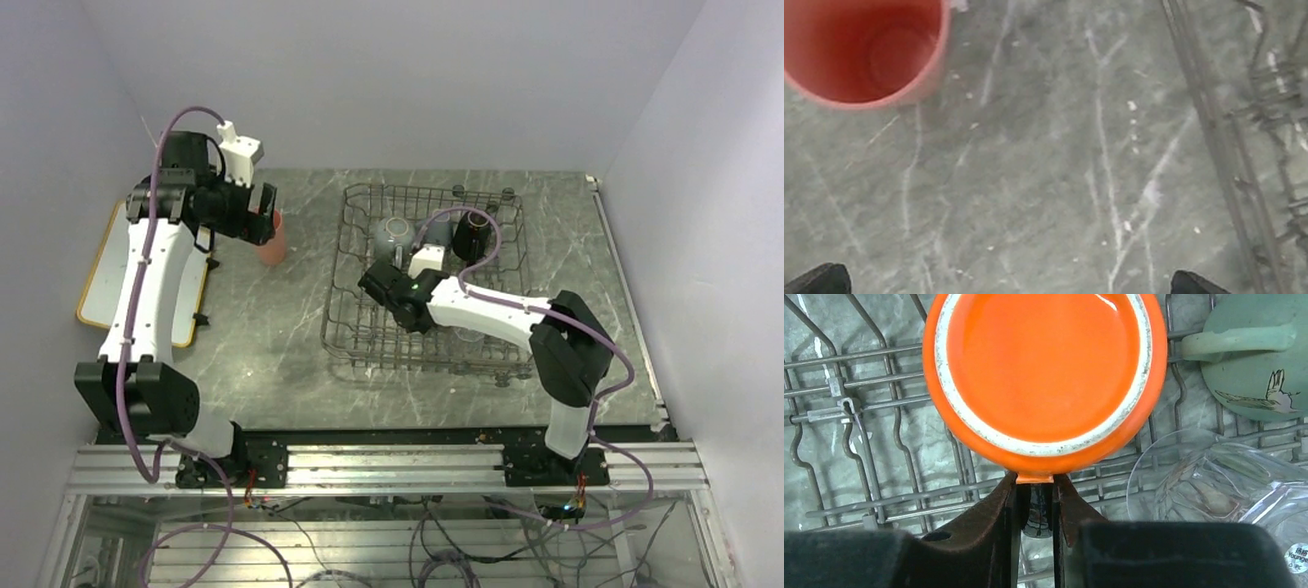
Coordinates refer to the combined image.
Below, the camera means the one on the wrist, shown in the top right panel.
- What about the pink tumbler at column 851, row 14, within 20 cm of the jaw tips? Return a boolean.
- false
